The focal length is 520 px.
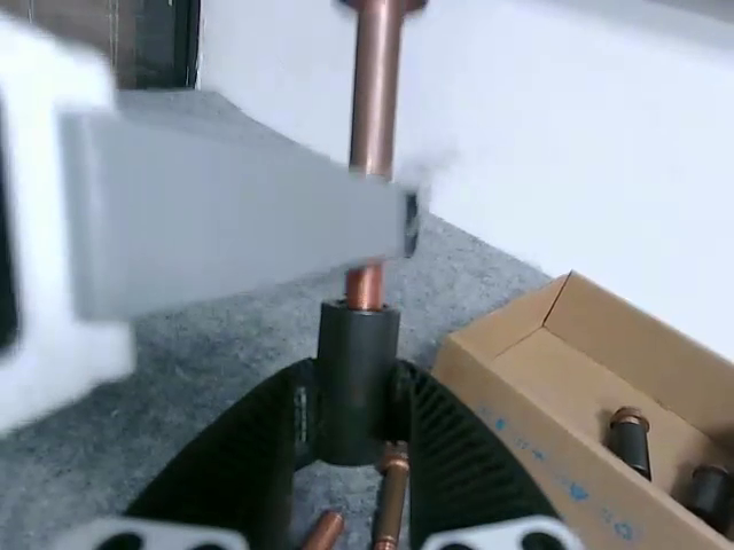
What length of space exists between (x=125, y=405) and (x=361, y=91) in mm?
201

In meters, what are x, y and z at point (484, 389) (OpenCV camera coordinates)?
(0.051, 0.055, 0.252)

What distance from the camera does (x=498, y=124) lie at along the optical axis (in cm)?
46.7

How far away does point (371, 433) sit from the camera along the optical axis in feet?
0.364

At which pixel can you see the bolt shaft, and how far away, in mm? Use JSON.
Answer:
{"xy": [375, 80], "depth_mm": 116}

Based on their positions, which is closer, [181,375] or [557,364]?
[181,375]

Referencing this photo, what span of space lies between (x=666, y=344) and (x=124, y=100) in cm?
60.4

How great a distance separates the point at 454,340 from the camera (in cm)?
26.0

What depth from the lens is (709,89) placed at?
14.32 inches

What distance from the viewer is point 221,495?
0.268 ft

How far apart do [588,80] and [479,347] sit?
0.805ft

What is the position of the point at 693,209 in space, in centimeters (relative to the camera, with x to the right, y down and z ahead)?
(23.5, -5.0, 39.1)

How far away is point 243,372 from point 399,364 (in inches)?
7.24

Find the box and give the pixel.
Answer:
(505, 367)

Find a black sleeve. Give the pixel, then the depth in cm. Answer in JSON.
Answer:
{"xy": [358, 379], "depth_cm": 11.1}

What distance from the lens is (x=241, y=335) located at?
30.6 centimetres

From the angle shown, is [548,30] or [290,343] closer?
[290,343]

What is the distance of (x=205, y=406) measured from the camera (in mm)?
256

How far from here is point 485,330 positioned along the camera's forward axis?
0.984 feet

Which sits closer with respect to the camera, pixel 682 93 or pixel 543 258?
pixel 682 93
